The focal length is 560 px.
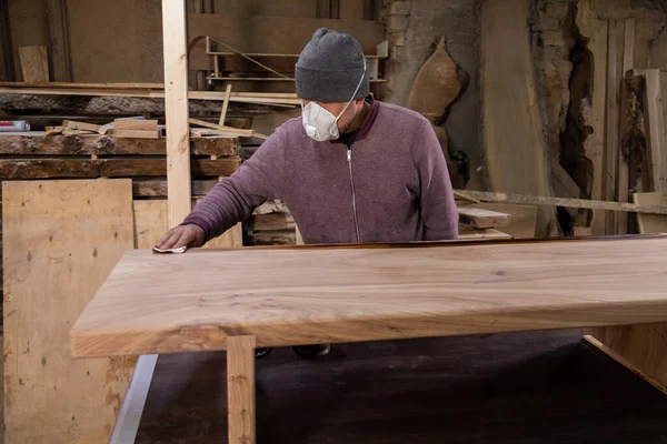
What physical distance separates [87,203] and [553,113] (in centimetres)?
409

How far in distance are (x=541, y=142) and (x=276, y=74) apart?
8.14 feet

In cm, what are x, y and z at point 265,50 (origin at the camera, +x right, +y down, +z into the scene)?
(-63, -159, 516)

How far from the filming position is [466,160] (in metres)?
5.35

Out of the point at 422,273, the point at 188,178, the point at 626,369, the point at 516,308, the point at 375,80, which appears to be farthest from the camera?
the point at 375,80

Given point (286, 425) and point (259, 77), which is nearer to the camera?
point (286, 425)

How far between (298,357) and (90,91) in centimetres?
294

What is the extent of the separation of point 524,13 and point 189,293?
15.5ft

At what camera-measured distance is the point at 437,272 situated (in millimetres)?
1325

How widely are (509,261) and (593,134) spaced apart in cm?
415

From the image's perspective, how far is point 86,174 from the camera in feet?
10.6

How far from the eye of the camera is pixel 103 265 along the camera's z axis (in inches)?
131

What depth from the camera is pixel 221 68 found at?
5.11 metres

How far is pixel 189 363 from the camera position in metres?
1.61

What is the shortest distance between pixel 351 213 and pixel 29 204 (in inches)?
82.6

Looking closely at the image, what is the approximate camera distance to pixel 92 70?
5.08m

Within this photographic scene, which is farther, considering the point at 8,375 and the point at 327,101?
the point at 8,375

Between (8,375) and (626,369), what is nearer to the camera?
(626,369)

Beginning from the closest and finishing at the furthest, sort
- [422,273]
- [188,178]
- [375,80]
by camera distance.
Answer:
[422,273], [188,178], [375,80]

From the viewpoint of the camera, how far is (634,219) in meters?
5.00

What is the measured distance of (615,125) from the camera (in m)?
4.99

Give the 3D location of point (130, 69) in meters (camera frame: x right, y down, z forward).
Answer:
(-1.86, -1.40, 5.11)

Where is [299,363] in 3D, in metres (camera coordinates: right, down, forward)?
(-0.10, 0.42, 1.65)
